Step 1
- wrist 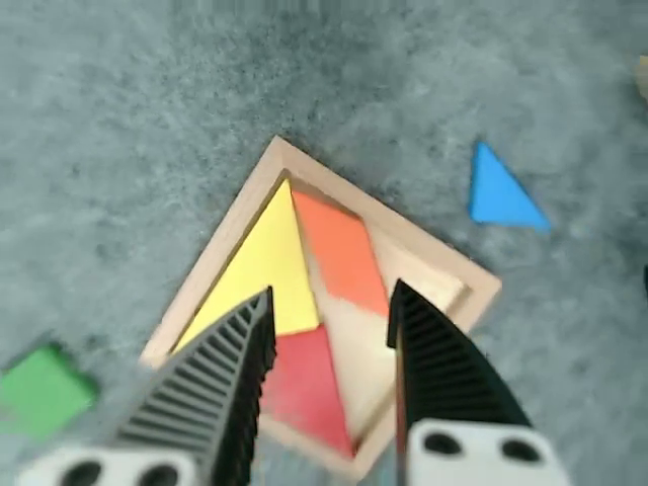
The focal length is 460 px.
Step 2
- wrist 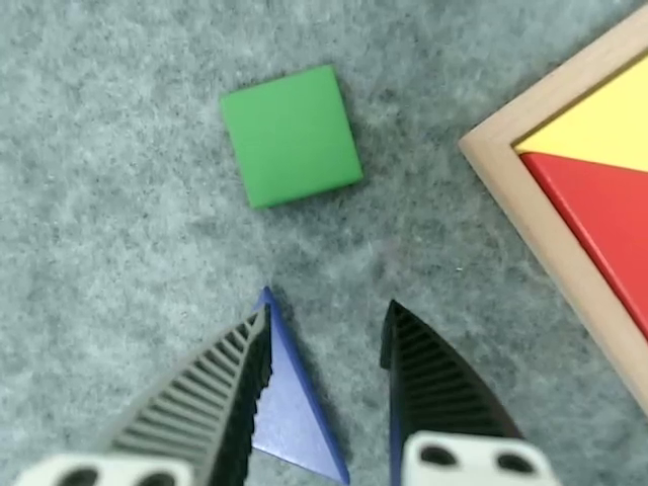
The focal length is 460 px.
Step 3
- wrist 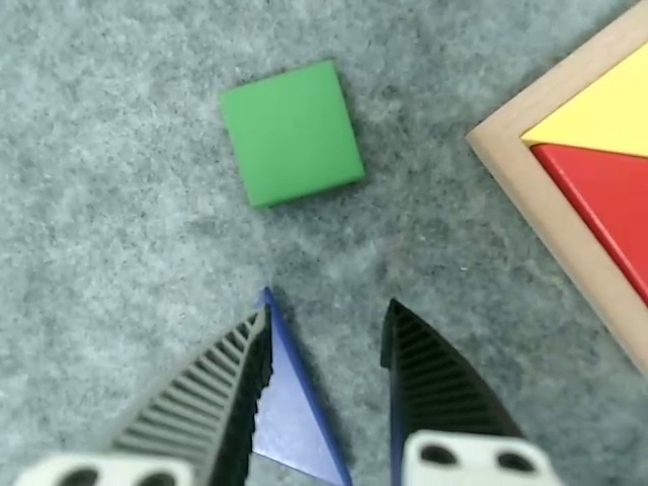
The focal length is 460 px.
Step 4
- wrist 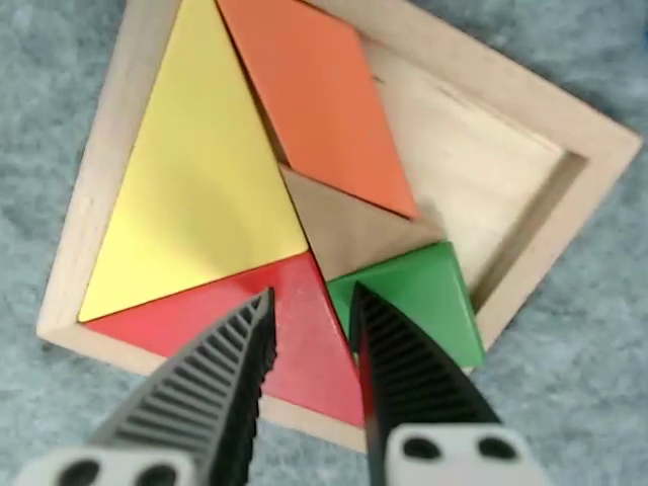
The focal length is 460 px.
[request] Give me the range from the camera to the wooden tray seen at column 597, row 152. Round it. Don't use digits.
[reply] Ten centimetres.
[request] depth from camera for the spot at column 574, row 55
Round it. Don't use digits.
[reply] Ten centimetres.
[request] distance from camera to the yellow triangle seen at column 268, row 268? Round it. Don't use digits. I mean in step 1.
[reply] Nineteen centimetres.
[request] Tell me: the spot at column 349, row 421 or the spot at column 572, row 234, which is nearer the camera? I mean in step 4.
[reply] The spot at column 572, row 234.
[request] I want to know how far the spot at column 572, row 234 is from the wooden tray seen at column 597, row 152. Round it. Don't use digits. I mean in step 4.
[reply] Two centimetres.
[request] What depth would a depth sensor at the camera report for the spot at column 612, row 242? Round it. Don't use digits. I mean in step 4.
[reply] Eleven centimetres.
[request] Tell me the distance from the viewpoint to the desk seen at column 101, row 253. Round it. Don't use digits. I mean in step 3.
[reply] Sixteen centimetres.
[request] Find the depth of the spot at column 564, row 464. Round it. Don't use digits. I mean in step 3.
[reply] Fifteen centimetres.
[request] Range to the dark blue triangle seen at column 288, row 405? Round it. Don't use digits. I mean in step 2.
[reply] Fifteen centimetres.
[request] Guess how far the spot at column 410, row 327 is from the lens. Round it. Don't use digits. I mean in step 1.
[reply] Eleven centimetres.
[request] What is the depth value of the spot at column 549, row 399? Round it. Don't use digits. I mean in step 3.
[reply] Fifteen centimetres.
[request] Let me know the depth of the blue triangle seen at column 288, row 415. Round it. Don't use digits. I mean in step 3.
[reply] Fifteen centimetres.
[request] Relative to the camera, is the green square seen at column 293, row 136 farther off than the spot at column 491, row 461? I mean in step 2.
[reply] Yes.
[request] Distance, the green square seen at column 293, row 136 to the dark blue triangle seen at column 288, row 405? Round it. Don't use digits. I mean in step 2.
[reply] Nine centimetres.
